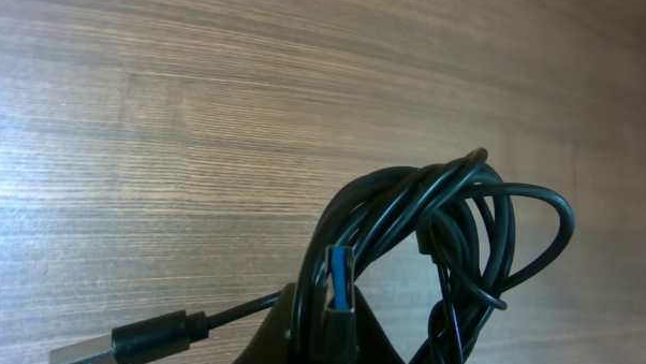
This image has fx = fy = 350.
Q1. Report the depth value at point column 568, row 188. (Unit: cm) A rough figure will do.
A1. 41 centimetres

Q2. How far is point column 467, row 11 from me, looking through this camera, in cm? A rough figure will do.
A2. 39 centimetres

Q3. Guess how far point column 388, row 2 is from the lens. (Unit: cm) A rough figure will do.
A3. 35 centimetres

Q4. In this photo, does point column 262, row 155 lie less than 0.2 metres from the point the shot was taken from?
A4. no

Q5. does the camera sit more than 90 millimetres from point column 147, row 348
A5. yes

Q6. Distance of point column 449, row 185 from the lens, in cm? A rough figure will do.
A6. 10 centimetres

